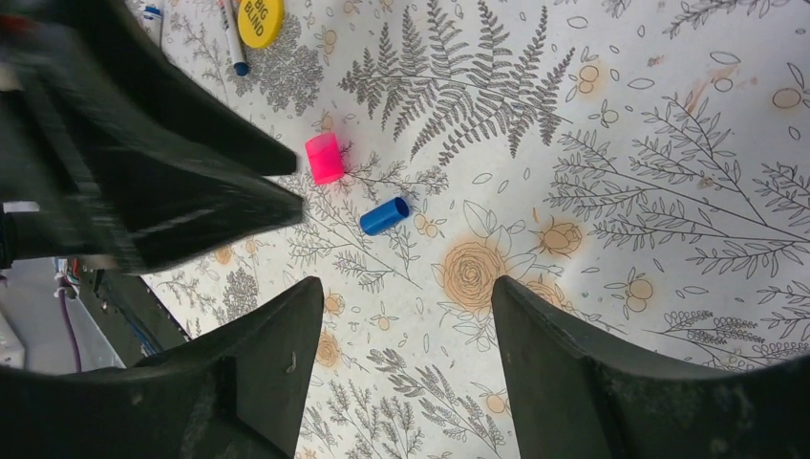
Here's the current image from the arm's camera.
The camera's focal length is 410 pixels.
the yellow disc camera range ... 12.8 in
the pink highlighter long side ... 1.3 in
the pink highlighter aperture needed ... 0.9 in
the pink highlighter depth from viewpoint ... 11.3 in
distance between the pink highlighter near column 322, row 145 and the yellow disc near column 260, row 19 ... 5.1 in
